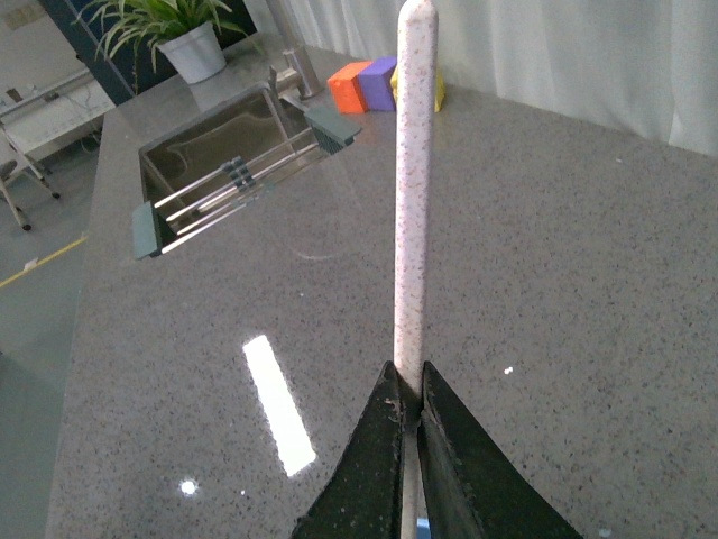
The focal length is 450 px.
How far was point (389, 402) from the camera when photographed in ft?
0.27

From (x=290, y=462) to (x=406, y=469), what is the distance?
0.25 metres

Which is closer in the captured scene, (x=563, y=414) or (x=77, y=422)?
(x=563, y=414)

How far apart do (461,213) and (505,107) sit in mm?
221

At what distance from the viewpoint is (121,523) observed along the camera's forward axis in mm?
333

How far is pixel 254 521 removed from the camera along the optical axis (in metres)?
0.30

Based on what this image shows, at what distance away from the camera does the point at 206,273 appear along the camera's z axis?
0.56 m

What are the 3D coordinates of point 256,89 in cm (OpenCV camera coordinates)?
(-26.0, -46.6, 111.8)

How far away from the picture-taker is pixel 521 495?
2.49 inches

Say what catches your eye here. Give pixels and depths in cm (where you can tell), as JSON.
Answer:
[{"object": "potted plant", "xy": [178, 35], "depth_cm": 130.5}, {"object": "sink", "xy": [230, 140]}]

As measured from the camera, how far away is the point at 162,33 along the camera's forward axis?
1.26 metres

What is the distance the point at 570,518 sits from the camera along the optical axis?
23.5 centimetres

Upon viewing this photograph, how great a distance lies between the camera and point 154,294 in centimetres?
56.5

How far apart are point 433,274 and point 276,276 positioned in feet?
0.60

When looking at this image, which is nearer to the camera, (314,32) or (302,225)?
(302,225)

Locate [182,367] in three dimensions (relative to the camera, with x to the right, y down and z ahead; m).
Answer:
(-0.176, 0.092, 0.441)

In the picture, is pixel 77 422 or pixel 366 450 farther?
pixel 77 422

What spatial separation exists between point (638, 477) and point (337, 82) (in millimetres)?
674
